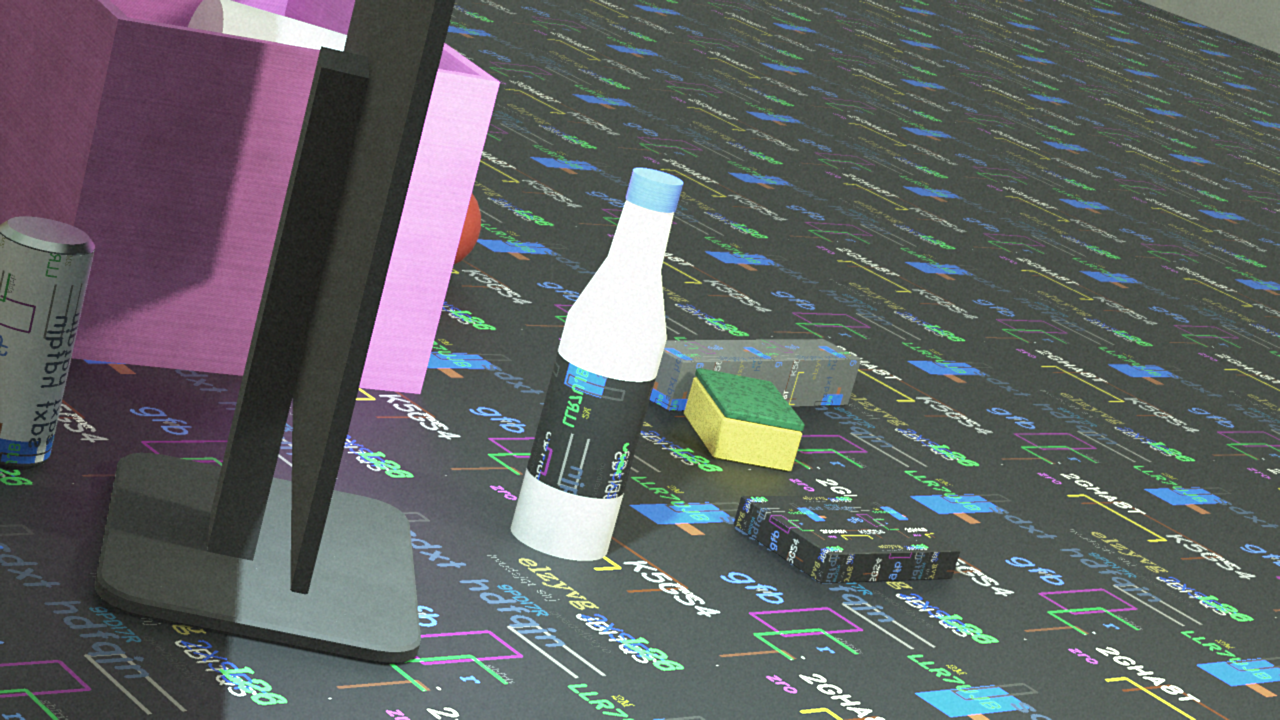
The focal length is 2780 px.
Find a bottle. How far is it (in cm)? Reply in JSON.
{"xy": [601, 385], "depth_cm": 161.8}
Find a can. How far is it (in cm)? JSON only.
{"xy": [37, 330], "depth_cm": 152.3}
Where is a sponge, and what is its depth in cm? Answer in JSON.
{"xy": [743, 420], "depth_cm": 190.5}
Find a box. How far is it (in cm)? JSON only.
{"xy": [846, 538], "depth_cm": 175.6}
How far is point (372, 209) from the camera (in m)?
1.24
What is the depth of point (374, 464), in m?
1.72
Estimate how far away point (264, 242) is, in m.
1.79
